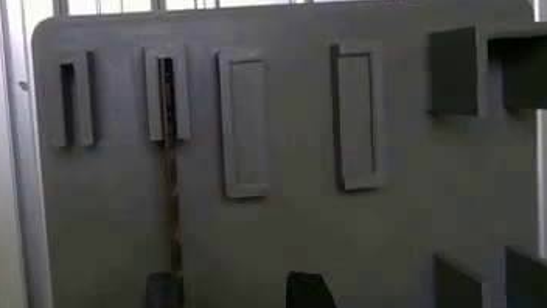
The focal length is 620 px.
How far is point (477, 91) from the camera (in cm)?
21.6
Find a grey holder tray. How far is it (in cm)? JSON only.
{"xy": [358, 136], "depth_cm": 24.5}
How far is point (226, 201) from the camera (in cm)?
25.0
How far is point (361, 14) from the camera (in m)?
0.248
